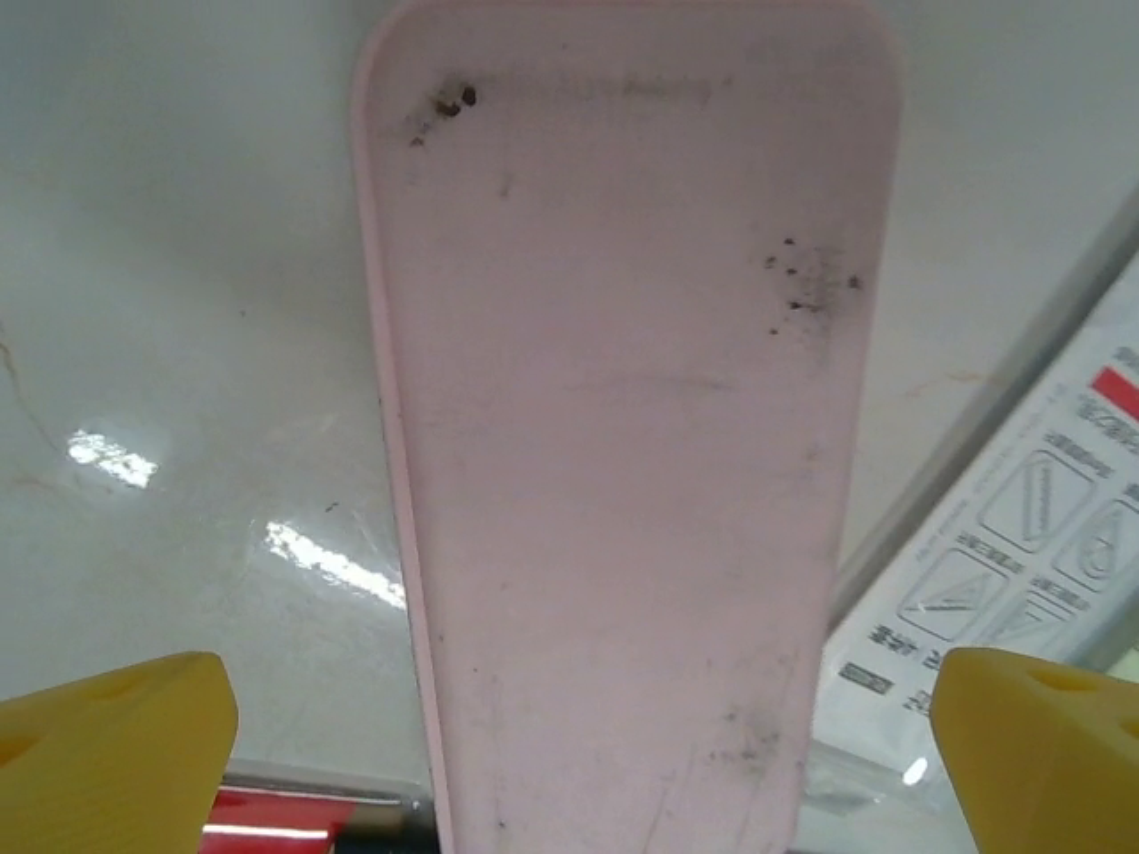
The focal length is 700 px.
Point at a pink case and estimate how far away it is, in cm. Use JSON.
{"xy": [623, 200], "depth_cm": 11.1}
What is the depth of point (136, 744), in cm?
7.6
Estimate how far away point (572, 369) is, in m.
0.119
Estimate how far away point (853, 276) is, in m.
0.122
